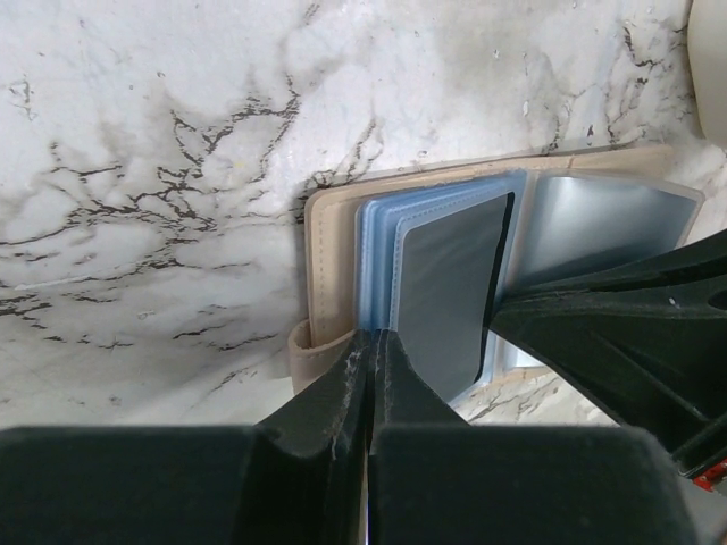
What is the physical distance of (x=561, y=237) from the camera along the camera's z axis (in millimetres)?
178

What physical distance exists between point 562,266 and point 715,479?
0.285 feet

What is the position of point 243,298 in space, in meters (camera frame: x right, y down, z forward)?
(-0.034, 0.007, 0.142)

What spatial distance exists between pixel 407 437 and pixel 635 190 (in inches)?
6.93

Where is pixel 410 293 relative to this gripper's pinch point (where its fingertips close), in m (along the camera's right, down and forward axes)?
(0.011, -0.014, 0.005)

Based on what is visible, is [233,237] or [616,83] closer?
[233,237]

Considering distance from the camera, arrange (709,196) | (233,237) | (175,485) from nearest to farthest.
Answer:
(175,485) → (233,237) → (709,196)

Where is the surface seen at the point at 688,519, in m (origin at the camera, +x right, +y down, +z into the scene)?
(0.021, 0.016, 0.030)

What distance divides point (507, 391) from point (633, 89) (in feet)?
0.472

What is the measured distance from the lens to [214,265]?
0.439ft

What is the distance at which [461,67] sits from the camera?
0.475 feet

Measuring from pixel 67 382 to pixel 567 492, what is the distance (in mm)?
132

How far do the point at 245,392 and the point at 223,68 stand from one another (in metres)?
0.094

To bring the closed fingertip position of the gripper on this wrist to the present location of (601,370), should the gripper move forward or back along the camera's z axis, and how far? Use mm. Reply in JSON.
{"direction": "forward", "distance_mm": 19}

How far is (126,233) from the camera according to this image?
12.0cm

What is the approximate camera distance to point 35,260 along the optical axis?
0.113 m

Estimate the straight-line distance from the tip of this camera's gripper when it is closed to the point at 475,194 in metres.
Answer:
0.055

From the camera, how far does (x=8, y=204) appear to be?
0.107 meters

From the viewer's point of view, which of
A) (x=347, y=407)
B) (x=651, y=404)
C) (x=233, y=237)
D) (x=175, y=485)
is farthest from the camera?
(x=651, y=404)

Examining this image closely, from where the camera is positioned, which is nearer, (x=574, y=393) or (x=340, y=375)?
(x=340, y=375)

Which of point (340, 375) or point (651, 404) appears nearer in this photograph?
point (340, 375)

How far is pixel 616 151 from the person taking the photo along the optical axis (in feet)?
0.620

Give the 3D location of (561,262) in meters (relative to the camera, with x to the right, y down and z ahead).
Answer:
(0.076, -0.004, 0.183)

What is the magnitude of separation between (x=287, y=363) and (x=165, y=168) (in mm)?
71

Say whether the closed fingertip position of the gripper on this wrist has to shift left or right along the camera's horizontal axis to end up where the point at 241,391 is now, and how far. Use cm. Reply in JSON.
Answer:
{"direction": "left", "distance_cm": 4.2}

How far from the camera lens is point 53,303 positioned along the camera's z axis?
0.119m

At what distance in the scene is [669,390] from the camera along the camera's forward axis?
15.5cm
